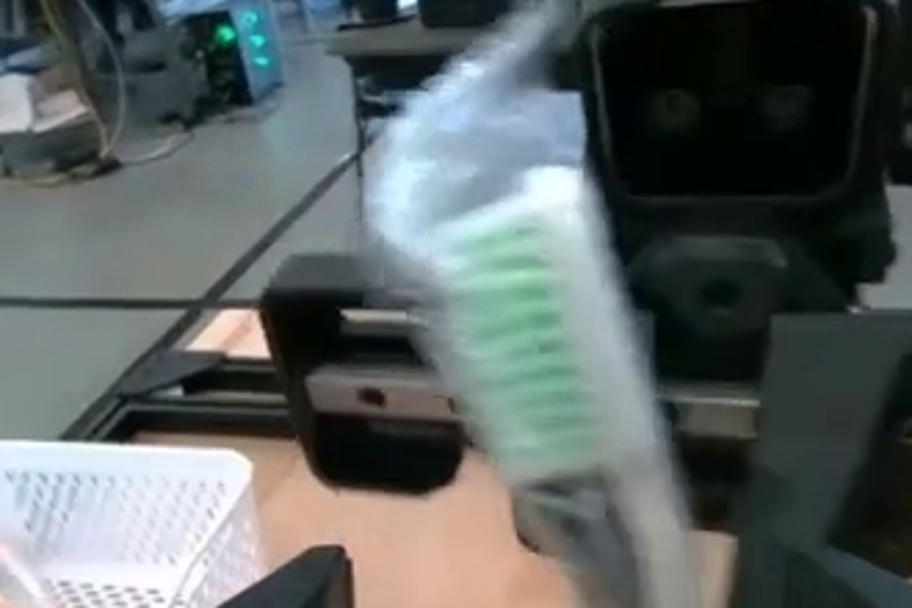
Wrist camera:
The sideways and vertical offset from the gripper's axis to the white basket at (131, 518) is 203 mm left and 164 mm down.
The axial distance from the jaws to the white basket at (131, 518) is 346 mm.
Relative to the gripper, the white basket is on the left.
